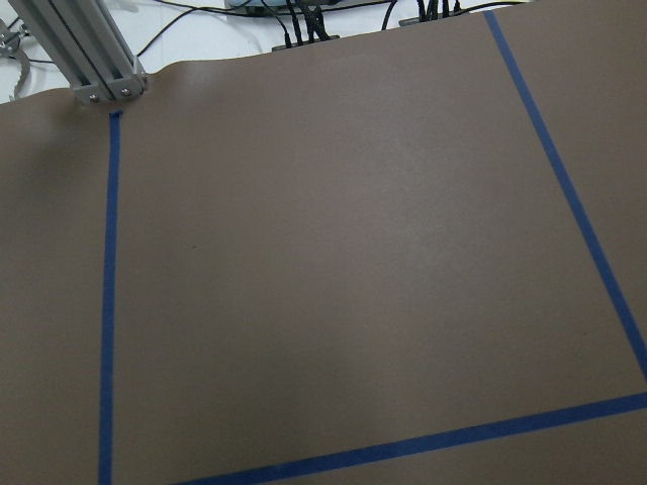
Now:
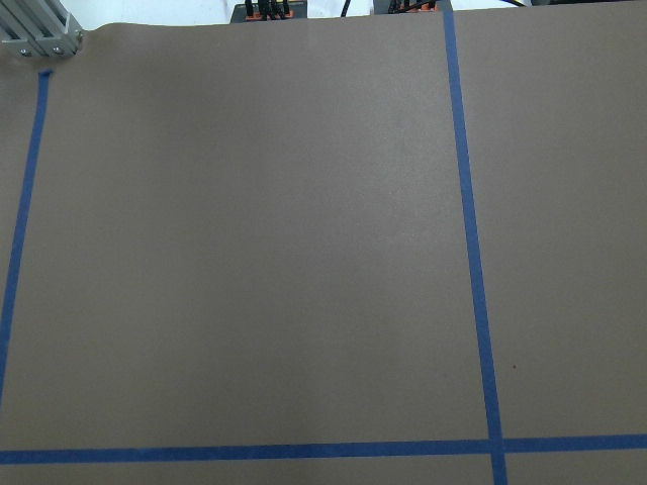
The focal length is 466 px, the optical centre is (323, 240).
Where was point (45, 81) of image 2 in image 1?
[116, 121]
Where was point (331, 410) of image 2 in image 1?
[476, 389]
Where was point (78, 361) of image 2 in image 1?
[192, 382]
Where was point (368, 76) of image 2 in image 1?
[428, 73]
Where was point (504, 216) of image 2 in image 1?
[597, 174]
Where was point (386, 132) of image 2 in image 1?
[459, 118]
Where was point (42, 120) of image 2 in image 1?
[118, 157]
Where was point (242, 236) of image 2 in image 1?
[340, 232]
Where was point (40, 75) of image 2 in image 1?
[111, 116]
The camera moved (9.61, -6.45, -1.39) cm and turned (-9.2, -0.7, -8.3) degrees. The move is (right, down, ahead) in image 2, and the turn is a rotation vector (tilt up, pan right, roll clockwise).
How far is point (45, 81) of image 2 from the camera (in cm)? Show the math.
Match in image 1: (116, 121)
Lens distortion: small
Corrected for the turn = (116, 121) rotated by (9.2, 0.7, 8.3) degrees = (136, 8)
Parallax in x = 136 - 45 = 91 px
Pixels from centre = 136 - 323 = -187 px
Depth = (focal length * move right - pixels from centre * move ahead) / parallax = (466 * 9.61 - (-187) * (-1.39)) / 91 = (4478.26 - 259.93) / 91 = 4218.33 / 91 = 46.4 cm
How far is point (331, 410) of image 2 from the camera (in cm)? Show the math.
Match in image 1: (476, 389)
Lens distortion: small
Corrected for the turn = (476, 389) rotated by (9.2, 0.7, 8.3) degrees = (459, 330)
Parallax in x = 459 - 331 = 128 px
Pixels from centre = 459 - 323 = 136 px
Depth = (focal length * move right - pixels from centre * move ahead) / parallax = (466 * 9.61 - 136 * (-1.39)) / 128 = (4478.26 - (-189.04)) / 128 = 4667.3 / 128 = 36.5 cm
